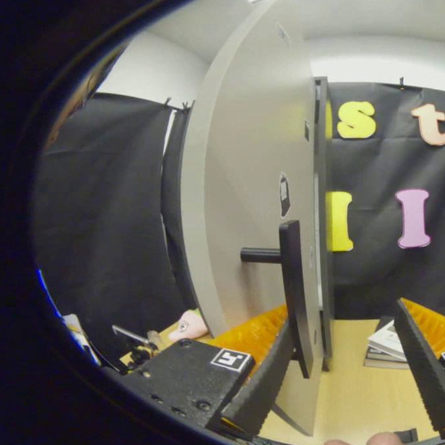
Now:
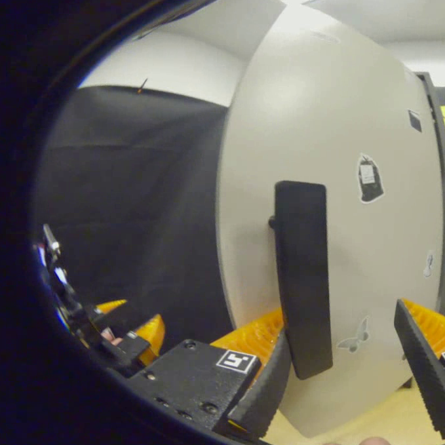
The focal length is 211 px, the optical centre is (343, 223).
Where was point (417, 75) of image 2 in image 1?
[316, 81]
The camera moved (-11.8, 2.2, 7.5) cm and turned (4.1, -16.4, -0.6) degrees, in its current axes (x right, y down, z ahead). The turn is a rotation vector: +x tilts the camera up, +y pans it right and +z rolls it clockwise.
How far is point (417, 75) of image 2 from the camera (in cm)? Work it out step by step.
Same point in image 1: (316, 81)
Lens distortion: too large to triangulate
Depth by eye: about 33.6 cm
